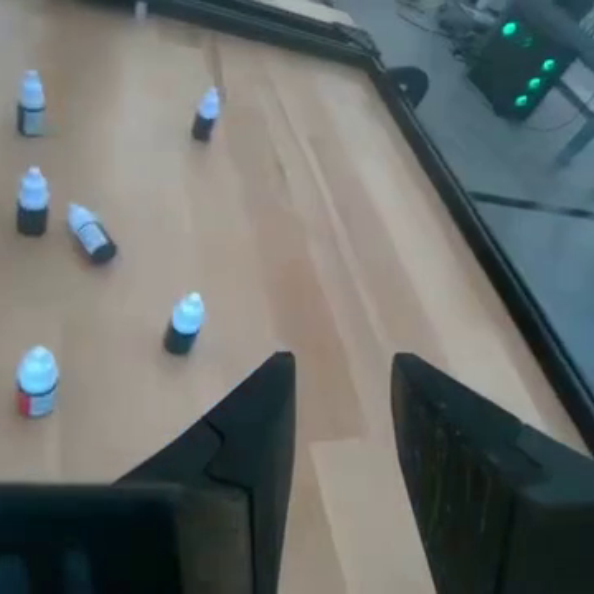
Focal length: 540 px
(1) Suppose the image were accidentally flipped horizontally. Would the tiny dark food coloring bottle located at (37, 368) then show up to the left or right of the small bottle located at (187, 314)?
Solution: right
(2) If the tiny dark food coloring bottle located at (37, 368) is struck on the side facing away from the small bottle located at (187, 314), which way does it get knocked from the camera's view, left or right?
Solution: right
